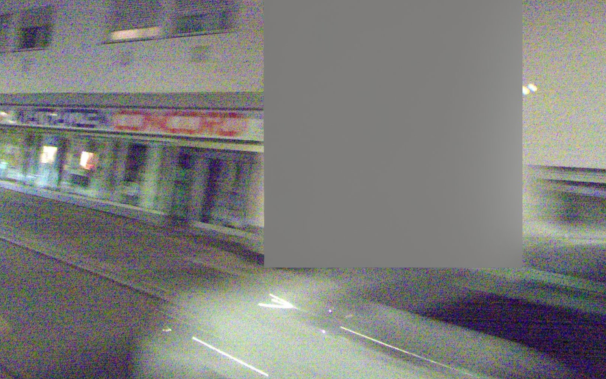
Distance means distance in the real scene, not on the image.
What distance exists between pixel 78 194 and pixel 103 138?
2.46 metres

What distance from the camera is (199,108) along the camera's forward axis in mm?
10582

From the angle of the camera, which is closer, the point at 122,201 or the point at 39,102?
the point at 122,201

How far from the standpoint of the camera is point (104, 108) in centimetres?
1266

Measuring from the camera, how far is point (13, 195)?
517 inches

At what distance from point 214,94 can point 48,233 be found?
429 cm

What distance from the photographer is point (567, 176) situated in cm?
527

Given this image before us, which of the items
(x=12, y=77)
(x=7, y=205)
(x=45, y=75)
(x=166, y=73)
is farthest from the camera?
(x=12, y=77)

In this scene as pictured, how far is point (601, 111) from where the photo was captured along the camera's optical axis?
16.3 feet

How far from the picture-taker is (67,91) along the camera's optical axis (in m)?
11.1

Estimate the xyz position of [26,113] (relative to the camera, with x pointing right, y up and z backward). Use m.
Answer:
(-10.23, 2.70, -14.25)

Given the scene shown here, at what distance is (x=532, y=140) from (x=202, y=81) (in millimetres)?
6718

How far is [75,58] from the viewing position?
11.1 m

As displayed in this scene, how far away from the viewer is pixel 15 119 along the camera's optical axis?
47.8 feet

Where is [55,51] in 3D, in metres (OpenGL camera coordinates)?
(-7.45, 4.00, -11.58)

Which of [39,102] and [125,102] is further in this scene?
[39,102]

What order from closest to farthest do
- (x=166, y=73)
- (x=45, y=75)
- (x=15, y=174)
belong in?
(x=166, y=73)
(x=45, y=75)
(x=15, y=174)

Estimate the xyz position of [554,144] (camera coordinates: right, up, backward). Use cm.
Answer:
(335, 58, -522)

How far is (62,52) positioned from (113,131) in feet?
8.48

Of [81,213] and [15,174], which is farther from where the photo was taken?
[15,174]

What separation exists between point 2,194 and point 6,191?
3.81ft

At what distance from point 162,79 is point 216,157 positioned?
2762 mm

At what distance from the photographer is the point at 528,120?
5417mm
